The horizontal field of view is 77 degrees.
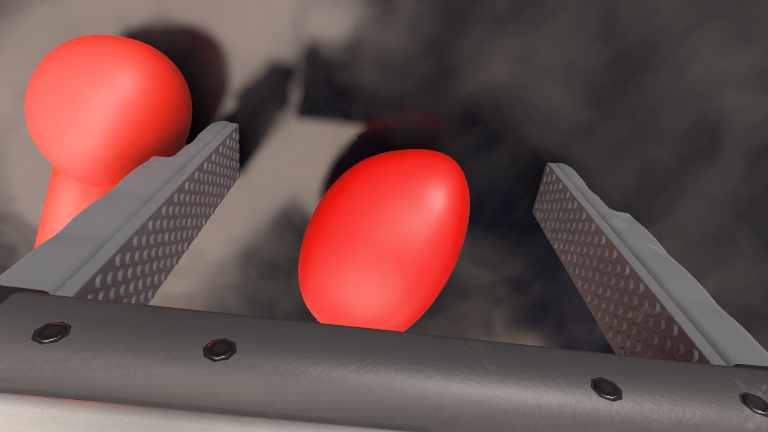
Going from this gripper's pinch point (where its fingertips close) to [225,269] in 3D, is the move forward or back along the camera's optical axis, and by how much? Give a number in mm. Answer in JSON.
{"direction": "forward", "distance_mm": 24}

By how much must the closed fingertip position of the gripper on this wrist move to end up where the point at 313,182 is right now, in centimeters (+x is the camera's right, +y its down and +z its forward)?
(-3.4, 0.5, 0.3)

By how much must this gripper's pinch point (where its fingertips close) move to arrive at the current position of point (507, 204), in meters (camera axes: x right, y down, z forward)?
(0.051, 0.015, 0.007)

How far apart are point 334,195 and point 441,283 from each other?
0.166 ft

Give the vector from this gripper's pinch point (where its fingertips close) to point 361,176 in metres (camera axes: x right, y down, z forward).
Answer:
(-0.011, 0.006, -0.032)

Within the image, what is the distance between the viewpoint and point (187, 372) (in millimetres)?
67

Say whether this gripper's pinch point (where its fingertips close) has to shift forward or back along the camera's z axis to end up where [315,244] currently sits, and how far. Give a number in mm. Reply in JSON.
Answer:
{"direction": "back", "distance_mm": 29}

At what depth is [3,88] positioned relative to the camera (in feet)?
0.634

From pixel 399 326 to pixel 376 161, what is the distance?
0.061 metres

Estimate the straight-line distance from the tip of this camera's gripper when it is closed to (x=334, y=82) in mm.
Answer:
43

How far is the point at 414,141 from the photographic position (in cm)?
20.2

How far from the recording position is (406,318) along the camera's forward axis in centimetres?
17.4

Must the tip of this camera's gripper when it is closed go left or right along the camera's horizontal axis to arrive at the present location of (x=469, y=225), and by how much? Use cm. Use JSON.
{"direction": "right", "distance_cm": 3.6}

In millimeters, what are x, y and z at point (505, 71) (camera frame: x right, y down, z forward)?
(47, -56, 189)

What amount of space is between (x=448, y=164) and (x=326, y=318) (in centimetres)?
7.3

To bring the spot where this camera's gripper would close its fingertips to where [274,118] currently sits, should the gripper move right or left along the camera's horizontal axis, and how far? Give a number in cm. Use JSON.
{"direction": "left", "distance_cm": 4.8}

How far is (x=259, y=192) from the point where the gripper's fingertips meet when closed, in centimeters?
5.9

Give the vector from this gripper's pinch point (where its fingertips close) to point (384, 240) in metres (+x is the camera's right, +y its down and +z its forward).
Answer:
(-0.003, 0.028, -0.041)

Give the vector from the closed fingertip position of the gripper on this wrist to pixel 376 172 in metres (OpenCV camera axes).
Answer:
(-0.006, 0.004, -0.034)

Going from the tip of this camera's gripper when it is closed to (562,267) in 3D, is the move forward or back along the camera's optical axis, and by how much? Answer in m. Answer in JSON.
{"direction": "forward", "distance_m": 0.022}
